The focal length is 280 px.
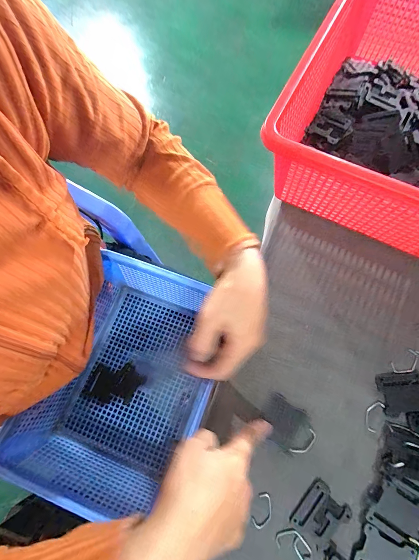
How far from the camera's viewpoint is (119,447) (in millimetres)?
429

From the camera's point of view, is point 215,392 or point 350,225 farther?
point 350,225

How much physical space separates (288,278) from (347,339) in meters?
0.103

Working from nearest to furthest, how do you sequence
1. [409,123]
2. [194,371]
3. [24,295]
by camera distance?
[24,295], [194,371], [409,123]

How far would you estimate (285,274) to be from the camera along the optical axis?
0.364 m

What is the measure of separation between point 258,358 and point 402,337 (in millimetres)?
179

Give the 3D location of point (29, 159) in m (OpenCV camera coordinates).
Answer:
(-0.117, -0.078, 0.183)

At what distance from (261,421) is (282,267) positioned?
7.24 inches

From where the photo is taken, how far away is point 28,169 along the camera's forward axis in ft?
0.606

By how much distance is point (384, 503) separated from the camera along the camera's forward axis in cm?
28.3

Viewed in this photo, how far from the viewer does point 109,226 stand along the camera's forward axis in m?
0.509

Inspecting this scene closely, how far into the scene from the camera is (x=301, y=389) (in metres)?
0.328

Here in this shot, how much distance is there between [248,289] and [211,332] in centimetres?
5.3

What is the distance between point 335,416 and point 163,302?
0.302 meters

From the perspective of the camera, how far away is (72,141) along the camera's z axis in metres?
0.239

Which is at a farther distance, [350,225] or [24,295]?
[350,225]

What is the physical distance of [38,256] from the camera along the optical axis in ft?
0.708

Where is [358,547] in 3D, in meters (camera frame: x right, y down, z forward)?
(0.147, 0.264, 0.276)

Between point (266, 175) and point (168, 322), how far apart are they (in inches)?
46.64

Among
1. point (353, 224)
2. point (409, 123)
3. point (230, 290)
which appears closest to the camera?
point (230, 290)

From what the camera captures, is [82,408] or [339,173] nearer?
[339,173]

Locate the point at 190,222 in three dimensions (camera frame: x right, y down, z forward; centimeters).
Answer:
(-2.0, -6.2, 30.3)

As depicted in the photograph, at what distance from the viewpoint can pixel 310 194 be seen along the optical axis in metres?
0.354
